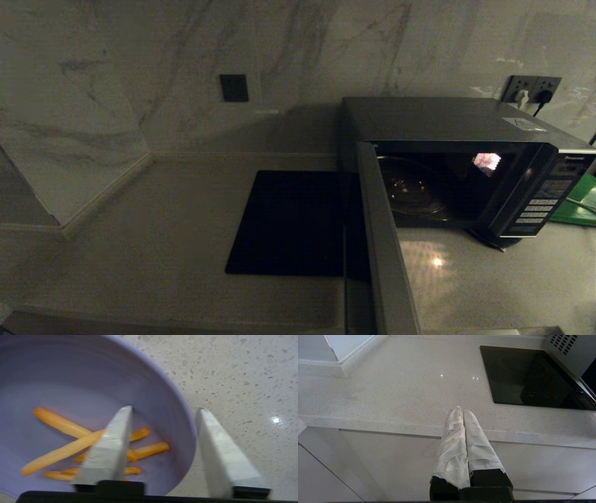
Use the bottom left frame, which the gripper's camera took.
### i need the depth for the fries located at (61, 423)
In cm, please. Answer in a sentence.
The z-distance from the camera to the fries located at (61, 423) is 12.7 centimeters.

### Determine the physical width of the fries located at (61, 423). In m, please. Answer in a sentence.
From the image, the width of the fries located at (61, 423) is estimated at 0.012 meters.

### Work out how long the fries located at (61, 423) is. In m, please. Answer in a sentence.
Based on the photo, the length of the fries located at (61, 423) is estimated at 0.047 meters.

